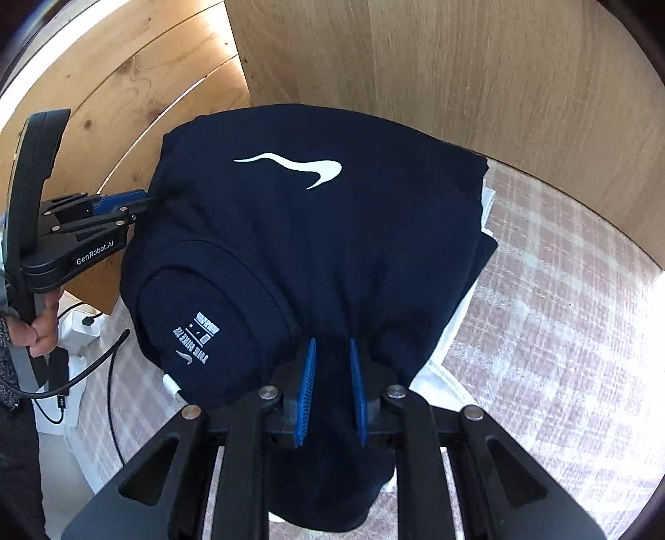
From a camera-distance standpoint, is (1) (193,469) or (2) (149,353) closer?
(1) (193,469)

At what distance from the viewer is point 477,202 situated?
0.139 metres

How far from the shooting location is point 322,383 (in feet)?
0.381

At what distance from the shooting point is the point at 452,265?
0.130 meters

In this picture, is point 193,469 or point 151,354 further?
point 151,354

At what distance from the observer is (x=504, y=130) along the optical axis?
0.148 meters

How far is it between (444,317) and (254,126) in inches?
7.50

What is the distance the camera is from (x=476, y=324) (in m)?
0.158

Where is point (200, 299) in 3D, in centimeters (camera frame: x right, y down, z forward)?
(-7.9, 1.3, 13.8)

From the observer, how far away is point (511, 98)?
12.2 cm

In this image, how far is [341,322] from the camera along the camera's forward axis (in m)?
0.130

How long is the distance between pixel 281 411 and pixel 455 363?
128 millimetres

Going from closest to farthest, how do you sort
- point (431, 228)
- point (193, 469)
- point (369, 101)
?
1. point (193, 469)
2. point (431, 228)
3. point (369, 101)

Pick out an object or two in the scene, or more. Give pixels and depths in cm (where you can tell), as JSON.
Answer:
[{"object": "shirt", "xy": [332, 249], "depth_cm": 13.9}, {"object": "white garment", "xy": [440, 374], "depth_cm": 13.4}, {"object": "checked cloth", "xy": [560, 312]}]

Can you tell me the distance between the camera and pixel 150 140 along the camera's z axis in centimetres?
18.0

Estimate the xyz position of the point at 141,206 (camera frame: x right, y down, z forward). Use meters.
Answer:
(-0.148, -0.055, 0.151)

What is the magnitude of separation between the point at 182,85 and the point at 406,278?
0.925 feet

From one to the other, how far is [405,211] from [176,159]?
186 millimetres
